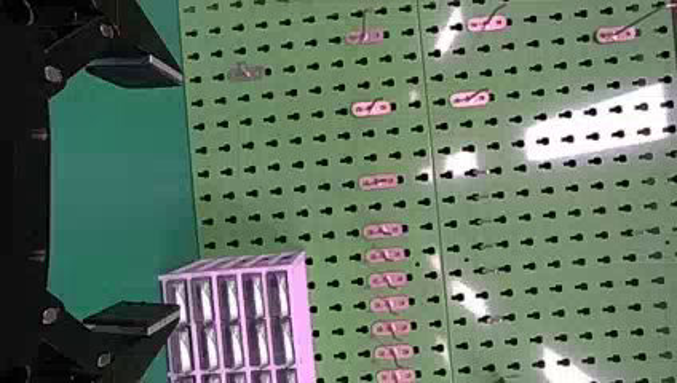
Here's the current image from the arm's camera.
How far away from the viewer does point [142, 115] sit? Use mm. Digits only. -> 557
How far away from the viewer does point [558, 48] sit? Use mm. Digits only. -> 687
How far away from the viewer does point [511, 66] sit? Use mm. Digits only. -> 689
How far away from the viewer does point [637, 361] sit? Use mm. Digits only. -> 679
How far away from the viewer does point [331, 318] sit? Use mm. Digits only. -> 703
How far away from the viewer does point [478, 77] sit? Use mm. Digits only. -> 693
